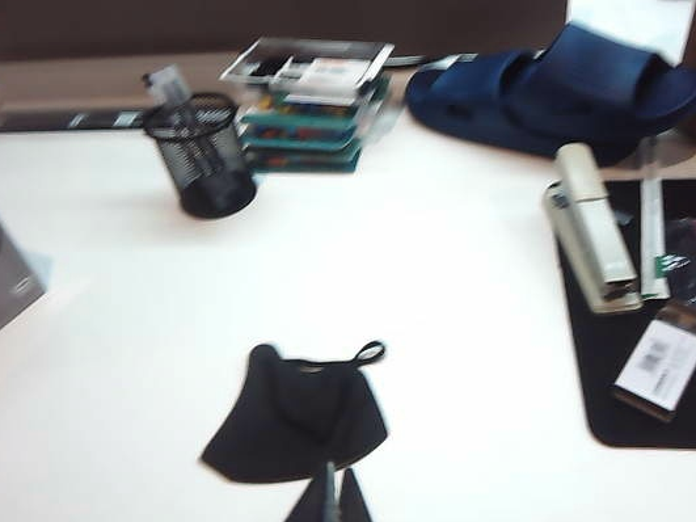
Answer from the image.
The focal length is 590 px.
Query: How far the fingers are from the stapler at (577,206) in millimeters? Roughly is fine.
Result: Approx. 436 mm.
